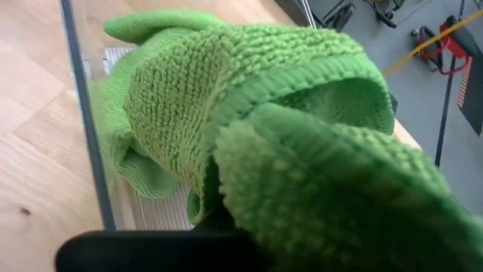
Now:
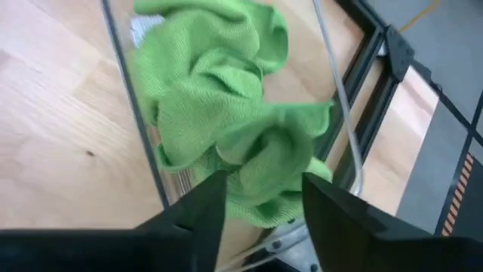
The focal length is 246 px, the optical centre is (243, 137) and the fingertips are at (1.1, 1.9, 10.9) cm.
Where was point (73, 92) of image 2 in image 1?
[16, 130]
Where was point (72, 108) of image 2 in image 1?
[10, 150]
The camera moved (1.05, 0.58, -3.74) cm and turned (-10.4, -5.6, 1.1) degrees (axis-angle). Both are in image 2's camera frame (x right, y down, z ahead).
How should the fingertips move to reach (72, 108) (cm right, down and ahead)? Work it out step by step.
In image 1: (10, 150)
Lens distortion: small
Without the rotation = (10, 150) rotated by (10.4, 5.6, -1.1) degrees = (51, 110)
Parallax in x = 51 - 72 = -21 px
Pixels from centre = 51 - 243 = -192 px
Depth = (focal length * move right - pixels from centre * move ahead) / parallax = (246 * 1.05 - (-192) * (-3.74)) / (-21) = (258.3 - 718.08) / (-21) = -459.78 / (-21) = 21.9 cm
Right of the camera: about -15.5 cm
Down from the camera: about -2.6 cm
Offset = (right, down, depth) - fingertips = (-15.5, -2.6, 21.9) - (1.1, 1.9, 10.9) = (-16.6, -4.5, 11.0) cm
Between the fingers? no
